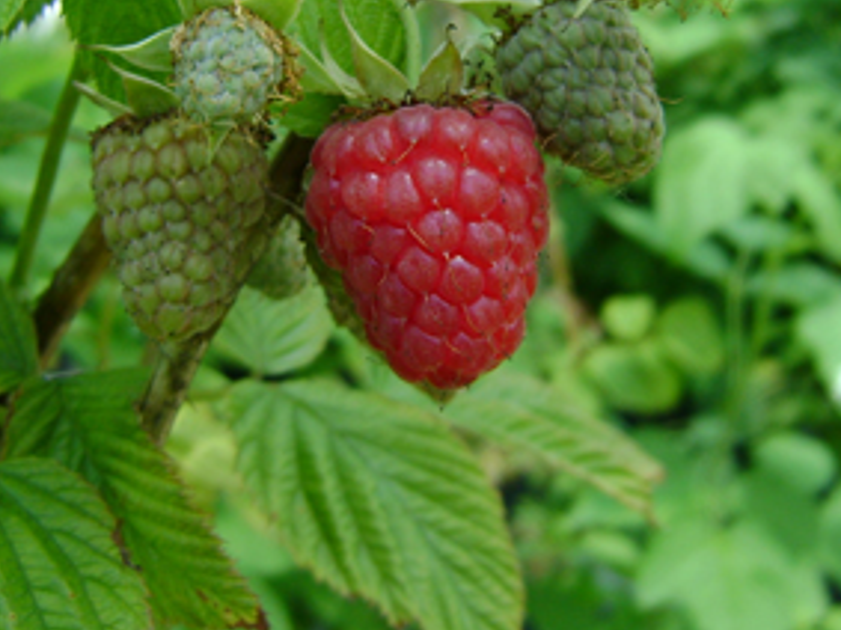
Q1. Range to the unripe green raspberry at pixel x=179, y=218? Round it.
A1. About 14 centimeters

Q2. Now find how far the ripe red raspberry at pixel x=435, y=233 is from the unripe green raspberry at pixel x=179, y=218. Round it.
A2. About 2 centimeters

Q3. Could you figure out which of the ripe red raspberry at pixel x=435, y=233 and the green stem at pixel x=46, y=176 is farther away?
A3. The green stem

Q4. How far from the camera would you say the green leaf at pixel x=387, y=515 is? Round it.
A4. About 19 centimeters

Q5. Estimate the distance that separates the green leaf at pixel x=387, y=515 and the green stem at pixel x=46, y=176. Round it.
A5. About 5 centimeters

